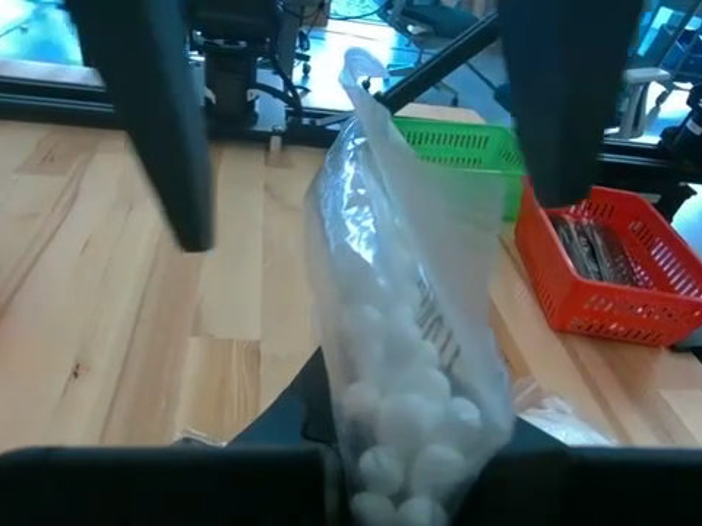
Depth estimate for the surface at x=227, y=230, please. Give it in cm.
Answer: 39.1 cm
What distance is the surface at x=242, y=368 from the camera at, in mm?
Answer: 281 mm
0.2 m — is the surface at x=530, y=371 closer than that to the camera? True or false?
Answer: False
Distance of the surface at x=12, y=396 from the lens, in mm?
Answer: 240 mm
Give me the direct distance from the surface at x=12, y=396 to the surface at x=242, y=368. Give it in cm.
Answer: 12.2 cm
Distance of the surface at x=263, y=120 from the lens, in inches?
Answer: 20.7 in
